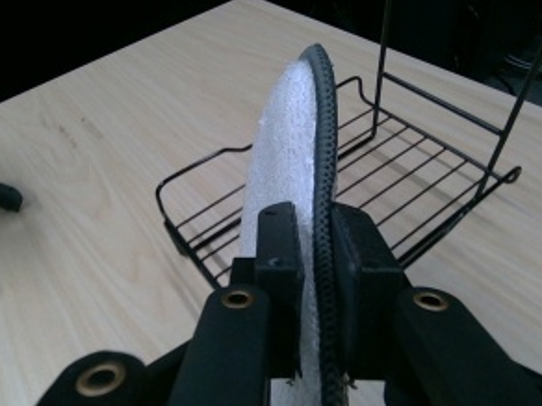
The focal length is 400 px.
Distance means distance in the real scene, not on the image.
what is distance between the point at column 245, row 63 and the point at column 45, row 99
~239mm
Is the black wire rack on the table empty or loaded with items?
It appears empty.
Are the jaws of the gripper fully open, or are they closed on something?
The gripper's jaws are closed on an object held between them.
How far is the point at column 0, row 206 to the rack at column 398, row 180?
~331mm
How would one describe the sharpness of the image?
Somewhat soft and grainy
